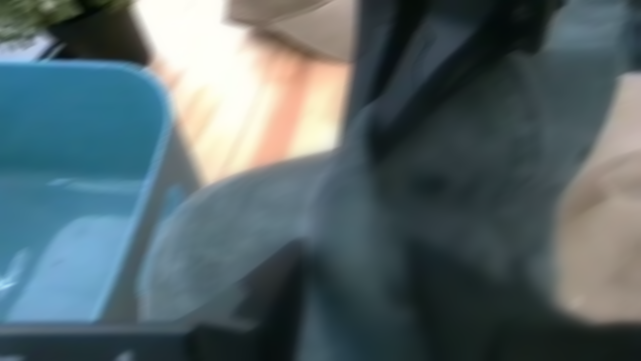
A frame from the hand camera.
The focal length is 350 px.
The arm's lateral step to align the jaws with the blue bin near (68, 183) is 24 centimetres left.
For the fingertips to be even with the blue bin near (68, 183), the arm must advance 19 centimetres.
